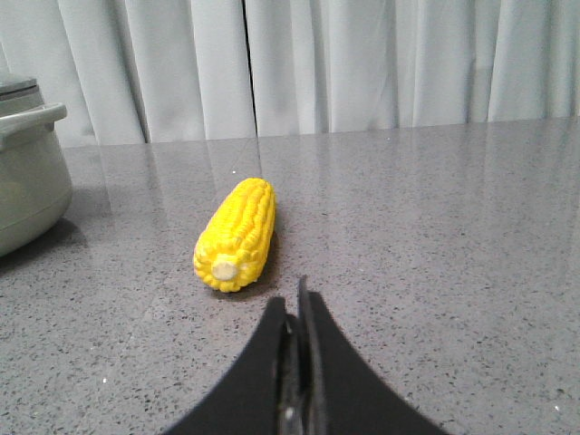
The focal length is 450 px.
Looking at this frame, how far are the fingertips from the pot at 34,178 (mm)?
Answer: 352 millimeters
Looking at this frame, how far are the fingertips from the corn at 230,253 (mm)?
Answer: 185 millimeters
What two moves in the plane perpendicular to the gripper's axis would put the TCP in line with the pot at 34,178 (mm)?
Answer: 221 millimeters to the left, 42 millimeters down
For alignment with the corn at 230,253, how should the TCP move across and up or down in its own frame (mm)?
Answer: 42 millimeters to the left, 62 millimeters down
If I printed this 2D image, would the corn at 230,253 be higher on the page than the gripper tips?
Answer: yes
